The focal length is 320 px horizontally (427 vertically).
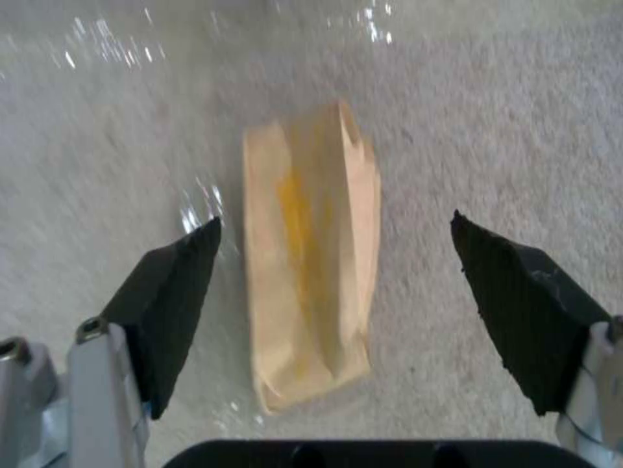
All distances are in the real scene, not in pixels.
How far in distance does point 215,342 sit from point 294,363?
0.279 ft

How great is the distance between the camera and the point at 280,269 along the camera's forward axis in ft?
0.656

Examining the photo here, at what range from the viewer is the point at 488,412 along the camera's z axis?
0.926 feet

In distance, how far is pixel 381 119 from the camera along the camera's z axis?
0.325 meters

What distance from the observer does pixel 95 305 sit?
234 millimetres

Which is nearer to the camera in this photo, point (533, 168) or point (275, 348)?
point (275, 348)

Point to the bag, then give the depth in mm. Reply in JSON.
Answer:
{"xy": [311, 253], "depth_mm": 202}

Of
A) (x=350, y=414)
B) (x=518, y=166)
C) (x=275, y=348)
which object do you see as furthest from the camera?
(x=518, y=166)

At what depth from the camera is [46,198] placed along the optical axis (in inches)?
9.52

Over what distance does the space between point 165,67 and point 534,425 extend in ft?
1.363

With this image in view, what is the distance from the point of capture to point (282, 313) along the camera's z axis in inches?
7.66

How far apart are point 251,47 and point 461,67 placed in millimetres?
237

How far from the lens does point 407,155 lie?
12.76 inches

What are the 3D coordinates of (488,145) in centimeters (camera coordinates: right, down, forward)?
(19.4, -7.3, 34.9)

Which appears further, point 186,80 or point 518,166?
point 518,166

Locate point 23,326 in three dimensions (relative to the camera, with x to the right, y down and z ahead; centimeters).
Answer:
(-20.6, 5.0, 22.2)

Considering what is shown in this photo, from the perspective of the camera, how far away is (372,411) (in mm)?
261

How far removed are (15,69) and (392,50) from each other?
0.344m
